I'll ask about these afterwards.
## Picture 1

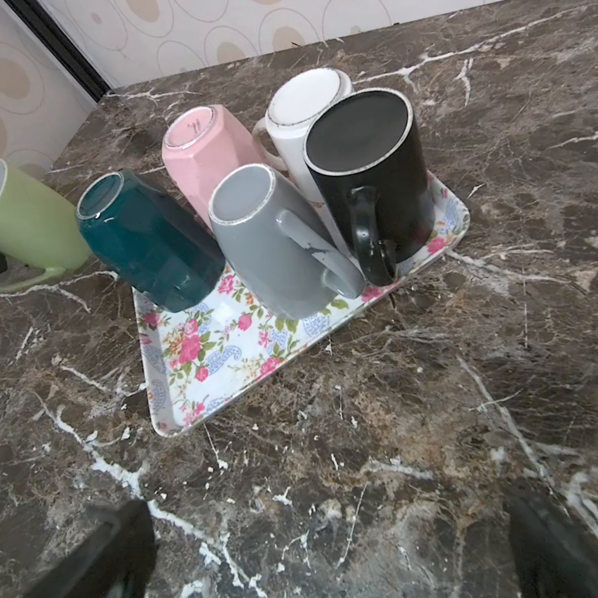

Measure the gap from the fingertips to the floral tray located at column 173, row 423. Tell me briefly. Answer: Close to 27.0 centimeters.
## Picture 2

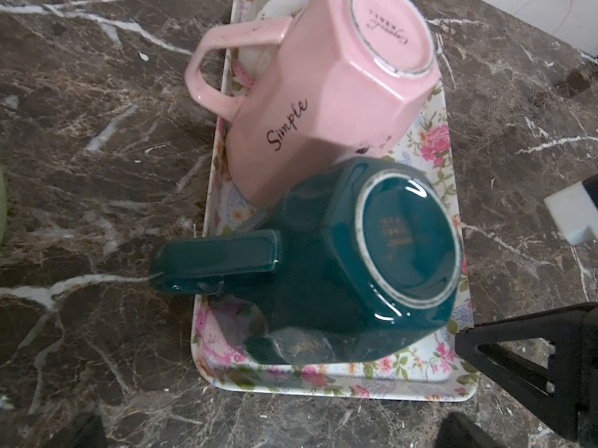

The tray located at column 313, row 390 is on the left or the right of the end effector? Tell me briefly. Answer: right
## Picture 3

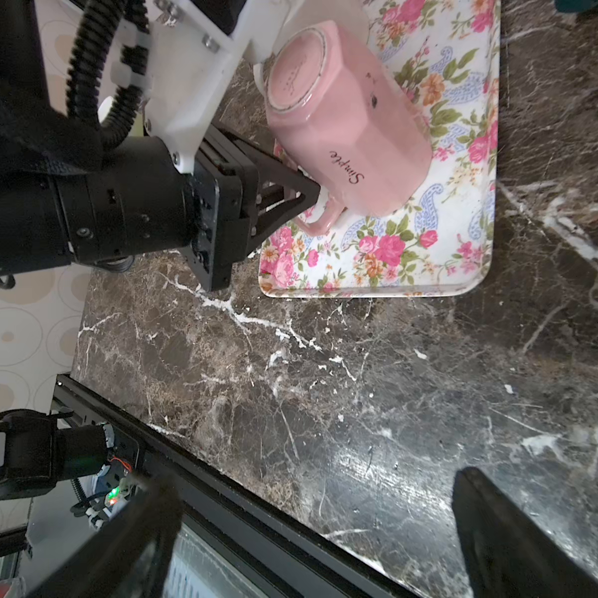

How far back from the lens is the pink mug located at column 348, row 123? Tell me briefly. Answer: Roughly 19.7 centimeters.
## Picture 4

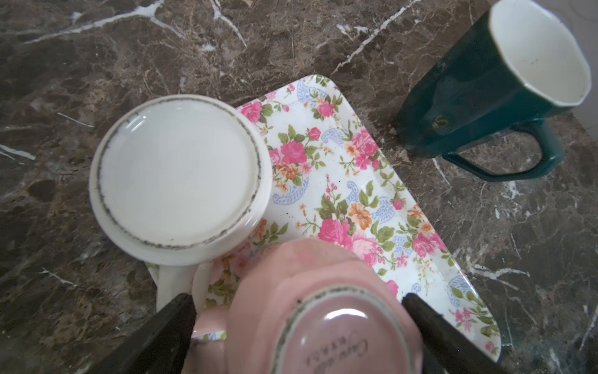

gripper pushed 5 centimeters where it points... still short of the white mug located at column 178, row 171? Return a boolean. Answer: False
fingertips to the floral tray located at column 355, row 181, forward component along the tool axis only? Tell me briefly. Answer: 12.8 centimeters more.
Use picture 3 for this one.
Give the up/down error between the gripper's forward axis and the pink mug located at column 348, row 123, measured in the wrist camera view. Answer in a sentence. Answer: Moving 8.3 centimeters up aligns it.
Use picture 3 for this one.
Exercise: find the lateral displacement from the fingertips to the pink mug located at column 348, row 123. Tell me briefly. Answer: Roughly 2.0 centimeters to the right.
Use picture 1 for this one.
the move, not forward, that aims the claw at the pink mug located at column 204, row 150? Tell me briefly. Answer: 9.8 centimeters to the left and 3.7 centimeters up, roughly.
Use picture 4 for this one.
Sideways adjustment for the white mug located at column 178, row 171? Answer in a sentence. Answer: That's 5.4 centimeters to the left.
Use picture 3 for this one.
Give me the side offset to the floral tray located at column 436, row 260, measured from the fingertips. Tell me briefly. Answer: Approximately 8.7 centimeters to the right.
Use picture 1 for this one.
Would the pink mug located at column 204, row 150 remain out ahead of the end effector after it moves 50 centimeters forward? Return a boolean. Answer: False
